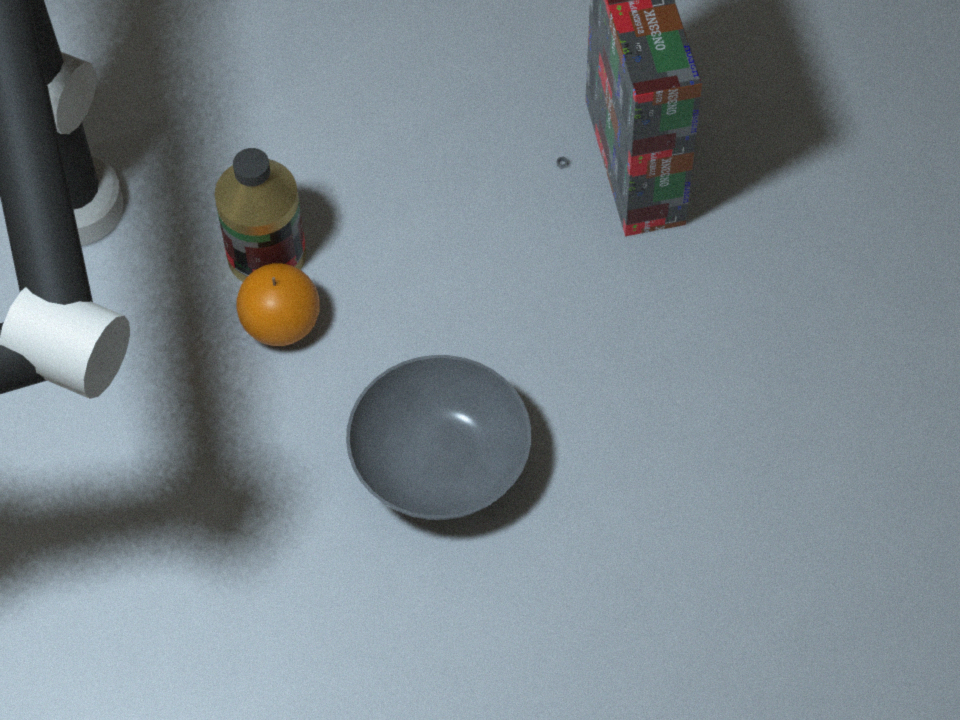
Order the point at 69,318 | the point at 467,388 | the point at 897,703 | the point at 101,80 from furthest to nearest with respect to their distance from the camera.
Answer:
the point at 101,80
the point at 467,388
the point at 897,703
the point at 69,318

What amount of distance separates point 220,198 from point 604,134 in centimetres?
34.9

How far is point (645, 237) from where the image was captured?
2.05 metres

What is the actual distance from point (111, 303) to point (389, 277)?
24.2 cm

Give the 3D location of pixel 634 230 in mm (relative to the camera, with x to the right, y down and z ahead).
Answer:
(136, -114, 2043)

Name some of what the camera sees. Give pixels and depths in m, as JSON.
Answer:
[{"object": "bottle", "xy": [259, 214], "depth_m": 1.939}]

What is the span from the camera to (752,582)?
188.3cm

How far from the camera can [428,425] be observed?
6.410 feet

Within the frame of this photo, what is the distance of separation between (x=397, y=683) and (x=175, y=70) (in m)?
0.64

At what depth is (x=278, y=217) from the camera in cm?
194.6

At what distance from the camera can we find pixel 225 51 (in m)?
2.16

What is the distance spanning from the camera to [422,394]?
1.96 m

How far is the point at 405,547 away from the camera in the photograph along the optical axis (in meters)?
1.90

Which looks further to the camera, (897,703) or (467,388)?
(467,388)

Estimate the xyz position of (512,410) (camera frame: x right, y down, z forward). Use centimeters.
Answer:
(2.7, 4.2, 192.8)

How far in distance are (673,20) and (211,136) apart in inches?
17.97

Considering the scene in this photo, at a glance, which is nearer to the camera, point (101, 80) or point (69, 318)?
point (69, 318)

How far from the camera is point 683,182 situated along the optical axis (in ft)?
6.54
